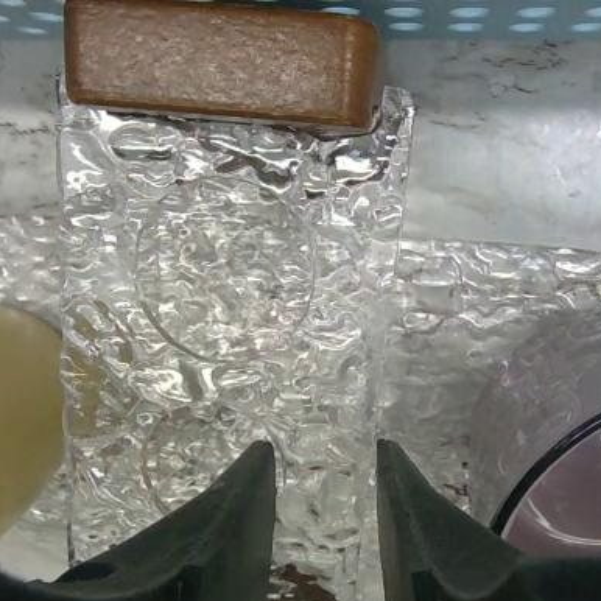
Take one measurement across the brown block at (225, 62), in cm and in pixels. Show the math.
Real size ~ 6.0 cm
Endpoints: (65, 48), (381, 77)
Apparent size = sqrt((381 - 65)**2 + (77 - 48)**2) = 317 px
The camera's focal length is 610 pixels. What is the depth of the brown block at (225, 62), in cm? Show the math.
Depth = focal length * real size / apparent size = 610 * 6.0 / 317 = 11.5 cm
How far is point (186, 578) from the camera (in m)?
0.070
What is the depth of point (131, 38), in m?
0.111
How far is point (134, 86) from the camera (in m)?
0.114
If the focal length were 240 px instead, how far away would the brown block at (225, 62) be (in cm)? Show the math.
Depth = focal length * real size / apparent size = 240 * 6.0 / 317 = 4.5 cm
